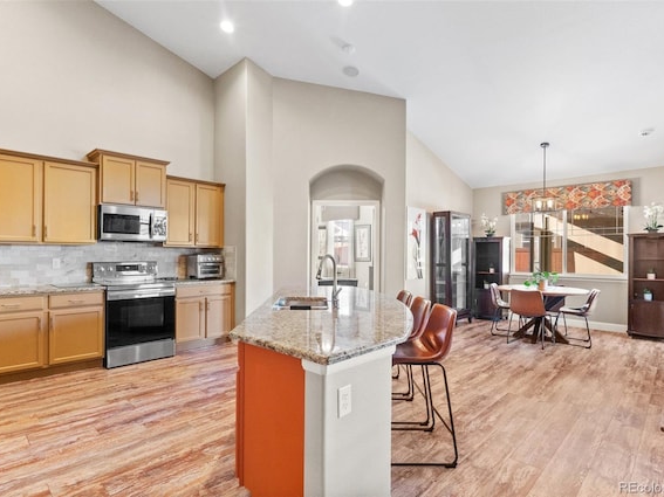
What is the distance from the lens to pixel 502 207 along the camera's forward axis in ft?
24.6

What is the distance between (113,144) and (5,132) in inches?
39.5

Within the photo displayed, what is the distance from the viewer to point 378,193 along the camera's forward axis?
5606mm

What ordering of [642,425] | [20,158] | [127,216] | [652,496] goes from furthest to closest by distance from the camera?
[127,216]
[20,158]
[642,425]
[652,496]

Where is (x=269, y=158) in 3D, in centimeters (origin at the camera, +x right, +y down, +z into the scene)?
(-87, -126, 511)

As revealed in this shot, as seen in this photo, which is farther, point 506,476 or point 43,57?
point 43,57

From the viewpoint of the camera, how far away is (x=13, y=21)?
369 centimetres

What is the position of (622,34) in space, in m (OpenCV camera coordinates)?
(2.73, -2.02, 3.57)

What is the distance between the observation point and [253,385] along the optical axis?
1748 mm

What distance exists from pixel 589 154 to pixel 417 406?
17.3ft

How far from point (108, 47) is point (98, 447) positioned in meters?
4.41

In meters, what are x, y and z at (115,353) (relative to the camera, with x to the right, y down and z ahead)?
(-2.32, 1.13, 3.87)

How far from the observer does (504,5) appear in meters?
3.38

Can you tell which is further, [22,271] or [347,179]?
[347,179]

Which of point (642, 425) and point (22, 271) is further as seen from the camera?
point (22, 271)

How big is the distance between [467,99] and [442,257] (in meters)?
2.76

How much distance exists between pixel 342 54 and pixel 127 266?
365 cm

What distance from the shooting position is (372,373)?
160cm

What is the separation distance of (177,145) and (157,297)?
212 centimetres

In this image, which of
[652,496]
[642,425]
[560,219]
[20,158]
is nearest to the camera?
[652,496]

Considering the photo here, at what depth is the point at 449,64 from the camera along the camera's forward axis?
4.31m

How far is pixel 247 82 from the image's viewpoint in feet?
15.7

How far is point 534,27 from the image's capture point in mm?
3588
